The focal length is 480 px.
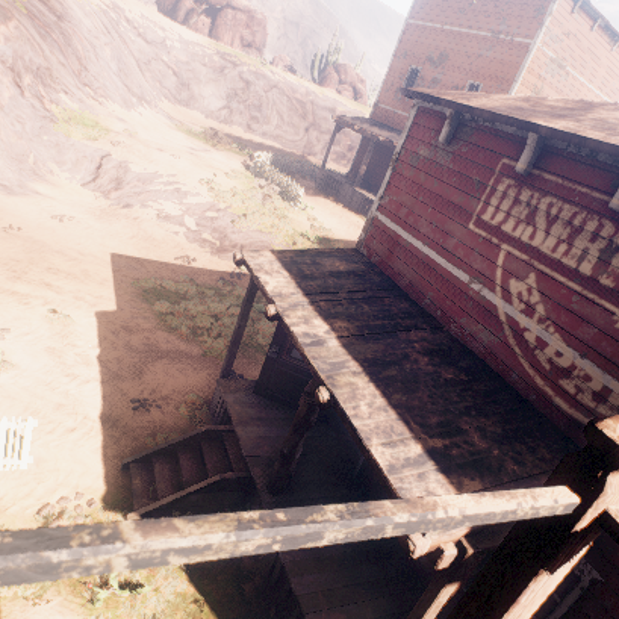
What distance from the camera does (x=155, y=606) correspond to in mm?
6291

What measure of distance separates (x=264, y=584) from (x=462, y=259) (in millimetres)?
5531

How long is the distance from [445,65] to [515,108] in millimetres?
18252

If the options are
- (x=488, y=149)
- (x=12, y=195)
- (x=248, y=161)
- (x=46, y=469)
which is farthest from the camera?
(x=248, y=161)

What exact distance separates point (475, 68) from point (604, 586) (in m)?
21.8

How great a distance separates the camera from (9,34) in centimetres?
2092

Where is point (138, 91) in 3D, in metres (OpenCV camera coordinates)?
(-9.72, -12.41, 28.98)

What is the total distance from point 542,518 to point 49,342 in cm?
1114

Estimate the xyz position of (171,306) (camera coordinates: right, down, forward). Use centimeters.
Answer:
(-380, -5, 1374)

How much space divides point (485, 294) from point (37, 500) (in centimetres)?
713

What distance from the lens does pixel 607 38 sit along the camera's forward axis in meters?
21.2

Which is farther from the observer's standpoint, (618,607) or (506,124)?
(506,124)

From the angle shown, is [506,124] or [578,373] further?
[506,124]

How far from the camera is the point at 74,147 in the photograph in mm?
20827

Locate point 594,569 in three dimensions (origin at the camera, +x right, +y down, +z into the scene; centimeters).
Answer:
(293, 268, 471)

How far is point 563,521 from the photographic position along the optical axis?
130 centimetres

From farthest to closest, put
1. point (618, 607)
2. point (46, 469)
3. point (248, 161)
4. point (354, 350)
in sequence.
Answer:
point (248, 161) > point (46, 469) > point (354, 350) > point (618, 607)

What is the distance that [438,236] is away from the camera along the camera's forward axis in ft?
24.8

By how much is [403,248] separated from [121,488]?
6.11 m

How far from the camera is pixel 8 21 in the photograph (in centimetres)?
2118

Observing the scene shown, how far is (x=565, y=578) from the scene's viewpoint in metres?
7.87

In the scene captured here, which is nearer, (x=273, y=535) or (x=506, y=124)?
(x=273, y=535)

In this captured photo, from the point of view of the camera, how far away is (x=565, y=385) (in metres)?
5.32
